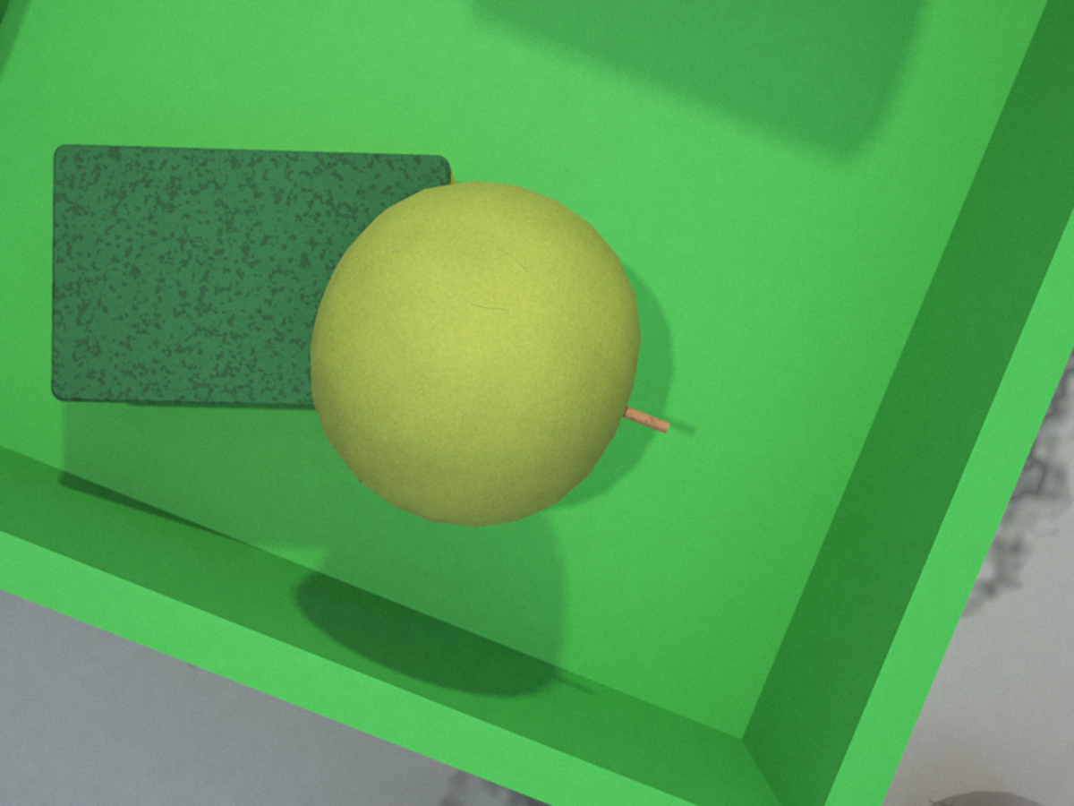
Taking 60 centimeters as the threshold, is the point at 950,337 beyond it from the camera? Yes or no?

no

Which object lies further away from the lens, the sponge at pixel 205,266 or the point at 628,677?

the point at 628,677

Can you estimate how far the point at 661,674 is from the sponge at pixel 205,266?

approx. 17.2 centimeters

